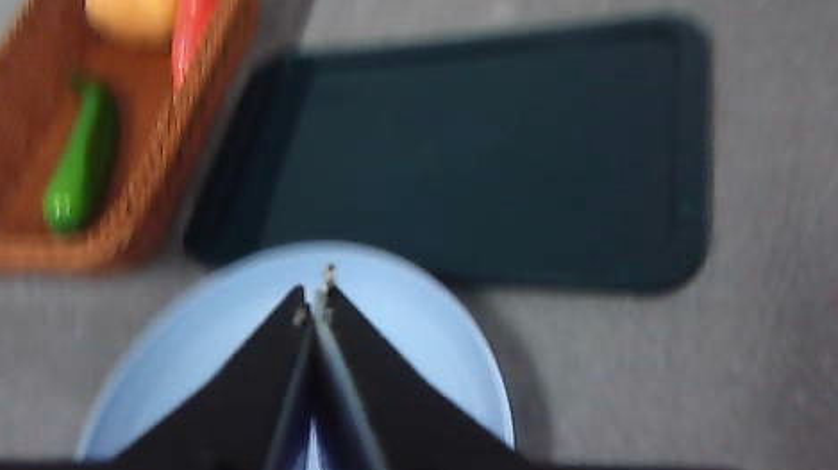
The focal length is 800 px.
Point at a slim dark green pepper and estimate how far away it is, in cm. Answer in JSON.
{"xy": [79, 179], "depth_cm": 48.4}
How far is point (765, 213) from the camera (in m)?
0.343
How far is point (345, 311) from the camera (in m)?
0.117
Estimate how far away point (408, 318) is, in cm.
36.7
